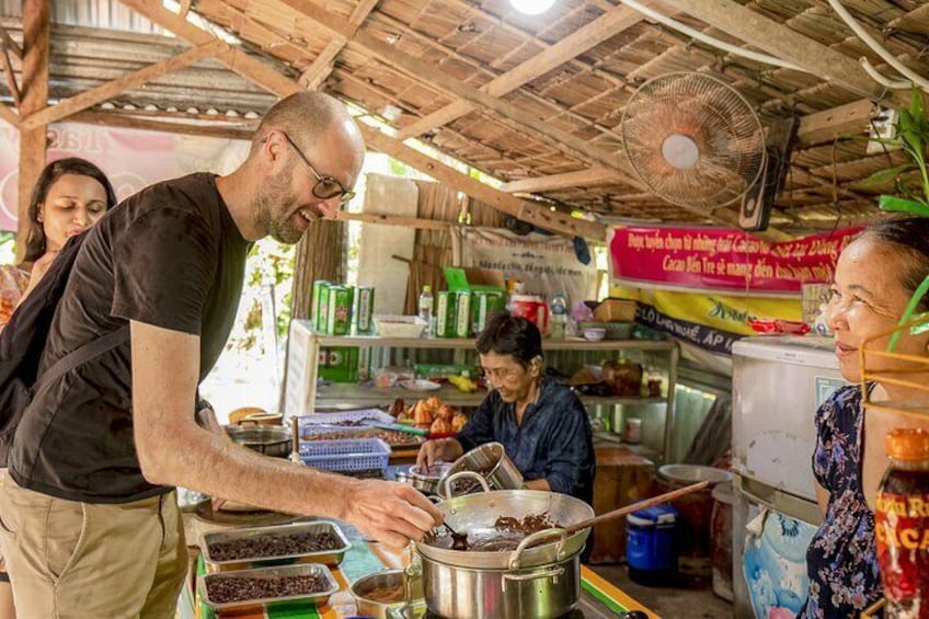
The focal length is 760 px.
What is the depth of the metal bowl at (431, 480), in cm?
292.8
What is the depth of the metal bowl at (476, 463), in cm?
252.0
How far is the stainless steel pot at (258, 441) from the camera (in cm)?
346.2
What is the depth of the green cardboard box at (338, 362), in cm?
630.5
